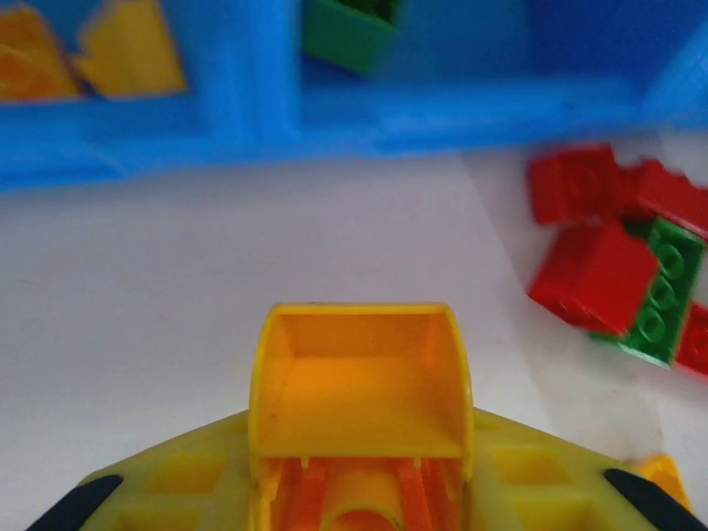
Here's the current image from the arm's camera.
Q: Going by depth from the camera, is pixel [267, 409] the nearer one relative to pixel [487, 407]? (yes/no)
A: Yes.
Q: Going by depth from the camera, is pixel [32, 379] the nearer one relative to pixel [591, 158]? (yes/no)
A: Yes.
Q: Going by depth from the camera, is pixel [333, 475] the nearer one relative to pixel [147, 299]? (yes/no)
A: Yes.
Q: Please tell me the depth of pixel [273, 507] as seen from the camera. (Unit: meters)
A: About 0.057 m.
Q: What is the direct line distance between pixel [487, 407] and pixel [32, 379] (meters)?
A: About 0.190 m.
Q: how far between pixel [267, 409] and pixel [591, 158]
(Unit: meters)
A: About 0.187 m.
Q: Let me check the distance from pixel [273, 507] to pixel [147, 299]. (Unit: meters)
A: About 0.136 m.
